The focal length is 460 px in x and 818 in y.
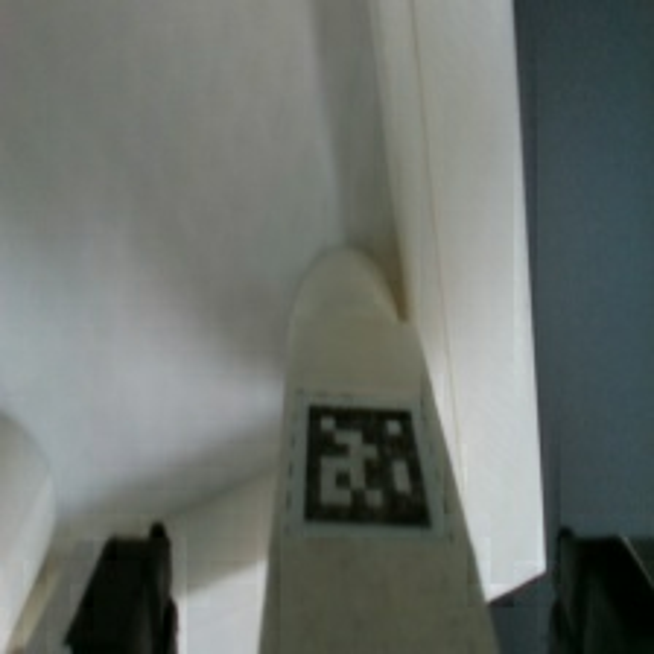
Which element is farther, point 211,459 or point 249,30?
point 211,459

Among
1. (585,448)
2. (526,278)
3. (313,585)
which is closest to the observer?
(313,585)

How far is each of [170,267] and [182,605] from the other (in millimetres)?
54

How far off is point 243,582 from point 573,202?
0.115 metres

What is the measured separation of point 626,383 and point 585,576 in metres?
0.095

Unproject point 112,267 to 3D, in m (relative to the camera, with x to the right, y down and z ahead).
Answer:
(-0.063, -0.009, 0.134)

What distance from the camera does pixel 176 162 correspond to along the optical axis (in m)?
0.128

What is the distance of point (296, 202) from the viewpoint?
0.434 feet

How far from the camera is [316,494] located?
0.080 meters

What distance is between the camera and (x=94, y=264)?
0.134 meters

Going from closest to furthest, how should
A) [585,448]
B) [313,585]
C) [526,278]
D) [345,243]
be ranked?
1. [313,585]
2. [526,278]
3. [345,243]
4. [585,448]

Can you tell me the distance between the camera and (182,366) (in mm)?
141

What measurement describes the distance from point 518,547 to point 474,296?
0.046 meters

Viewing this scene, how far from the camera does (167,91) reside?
0.125m

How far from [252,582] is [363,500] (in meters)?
0.061

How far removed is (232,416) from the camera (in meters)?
0.145

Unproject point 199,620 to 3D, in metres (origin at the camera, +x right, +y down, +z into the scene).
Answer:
(-0.037, 0.048, 0.131)

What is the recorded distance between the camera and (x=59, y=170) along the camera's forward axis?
12.8 cm

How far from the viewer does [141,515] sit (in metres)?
0.152

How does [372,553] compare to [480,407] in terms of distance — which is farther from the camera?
[480,407]

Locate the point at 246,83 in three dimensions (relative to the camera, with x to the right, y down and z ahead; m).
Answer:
(-0.023, -0.036, 0.125)
